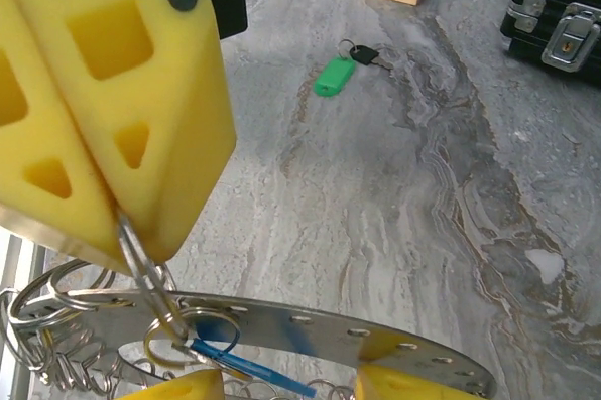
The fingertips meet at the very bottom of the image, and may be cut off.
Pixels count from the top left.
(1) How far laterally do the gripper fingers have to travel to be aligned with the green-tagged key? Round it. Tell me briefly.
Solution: Something like 4 centimetres right.
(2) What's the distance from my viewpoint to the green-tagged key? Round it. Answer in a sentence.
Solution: I'd estimate 31 centimetres.
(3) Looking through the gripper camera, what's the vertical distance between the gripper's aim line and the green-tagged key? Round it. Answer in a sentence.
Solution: You need 5 centimetres up.
